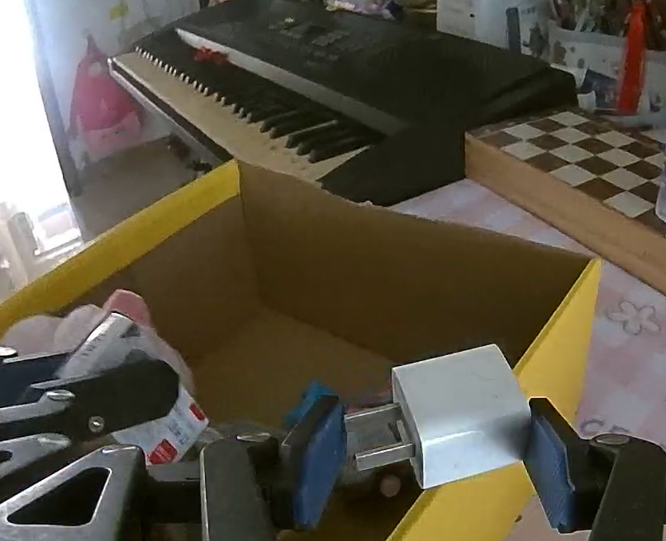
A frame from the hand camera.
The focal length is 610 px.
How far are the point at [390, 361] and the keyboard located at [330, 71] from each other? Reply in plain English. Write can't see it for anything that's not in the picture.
The keyboard located at [330, 71] lies at a distance from the point at [390, 361] of about 50.2 cm.
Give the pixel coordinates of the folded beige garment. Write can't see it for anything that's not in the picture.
can't see it
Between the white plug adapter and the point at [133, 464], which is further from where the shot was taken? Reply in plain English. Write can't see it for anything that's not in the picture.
Checking the point at [133, 464] against the white plug adapter, the farther from the camera turns out to be the white plug adapter.
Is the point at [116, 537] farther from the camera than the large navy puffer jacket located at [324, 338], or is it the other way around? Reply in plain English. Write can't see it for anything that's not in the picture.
can't see it
